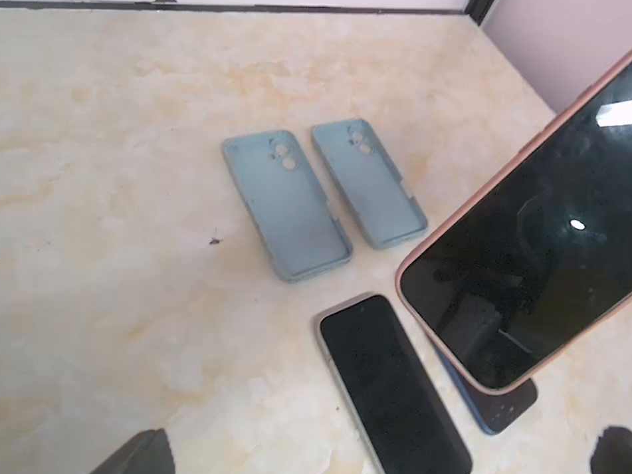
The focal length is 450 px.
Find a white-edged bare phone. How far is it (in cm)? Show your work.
Pixel: (392, 401)
Endpoints: (354, 424), (433, 383)
Apparent size = √((433 - 354)² + (424 - 383)²) = 89 px
Physical size ≈ 7.2 cm
Depth = focal length × physical size / apparent size = 450 × 7.2 / 89 = 36.4 cm
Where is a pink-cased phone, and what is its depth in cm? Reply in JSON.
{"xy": [563, 231], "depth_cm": 18.8}
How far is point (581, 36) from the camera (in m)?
0.73
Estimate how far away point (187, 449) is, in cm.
28.0
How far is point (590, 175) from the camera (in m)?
0.18
